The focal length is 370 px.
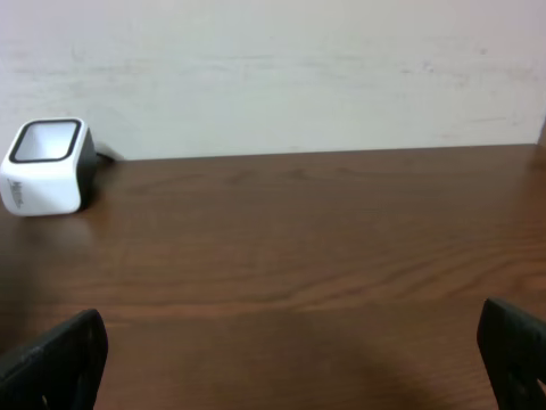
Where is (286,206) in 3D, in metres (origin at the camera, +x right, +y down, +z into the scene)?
(0.017, 0.002, 0.472)

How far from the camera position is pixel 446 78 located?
1.903ft

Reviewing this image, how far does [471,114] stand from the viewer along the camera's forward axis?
61.5 centimetres

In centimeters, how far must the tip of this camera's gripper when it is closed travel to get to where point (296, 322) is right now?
22.6

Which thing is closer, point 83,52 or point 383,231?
point 383,231

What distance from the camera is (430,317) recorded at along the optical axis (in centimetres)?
31.4

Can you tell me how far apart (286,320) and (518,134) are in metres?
0.584

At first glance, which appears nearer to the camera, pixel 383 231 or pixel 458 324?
pixel 458 324

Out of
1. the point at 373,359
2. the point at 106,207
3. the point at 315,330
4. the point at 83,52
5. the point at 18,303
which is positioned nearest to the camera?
the point at 373,359

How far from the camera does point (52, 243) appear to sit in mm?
411

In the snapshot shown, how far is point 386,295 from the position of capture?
0.337m

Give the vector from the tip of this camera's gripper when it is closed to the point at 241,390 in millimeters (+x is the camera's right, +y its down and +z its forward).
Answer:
(-25, 96, 166)

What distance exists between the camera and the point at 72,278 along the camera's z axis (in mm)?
361

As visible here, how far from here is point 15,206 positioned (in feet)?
1.461

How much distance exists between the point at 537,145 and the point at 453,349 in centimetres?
54.4

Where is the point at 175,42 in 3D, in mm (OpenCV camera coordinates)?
(-137, -229, 521)

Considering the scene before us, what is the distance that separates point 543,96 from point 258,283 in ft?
1.969

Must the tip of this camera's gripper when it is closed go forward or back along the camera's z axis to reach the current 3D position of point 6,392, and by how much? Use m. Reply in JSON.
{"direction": "back", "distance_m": 0.031}

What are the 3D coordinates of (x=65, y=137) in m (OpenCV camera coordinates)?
(-0.267, -0.087, 0.481)

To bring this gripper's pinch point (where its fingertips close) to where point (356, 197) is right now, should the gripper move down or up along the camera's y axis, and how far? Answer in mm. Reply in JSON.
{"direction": "up", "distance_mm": 44}

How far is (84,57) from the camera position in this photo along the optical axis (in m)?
0.522

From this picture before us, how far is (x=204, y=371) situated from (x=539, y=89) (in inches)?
26.75

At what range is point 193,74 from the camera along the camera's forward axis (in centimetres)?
54.5

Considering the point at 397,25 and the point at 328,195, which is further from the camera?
the point at 397,25

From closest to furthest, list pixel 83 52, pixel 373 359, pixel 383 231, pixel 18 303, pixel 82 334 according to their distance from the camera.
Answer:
pixel 82 334 → pixel 373 359 → pixel 18 303 → pixel 383 231 → pixel 83 52

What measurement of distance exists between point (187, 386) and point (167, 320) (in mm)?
67

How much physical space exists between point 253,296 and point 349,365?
10.5cm
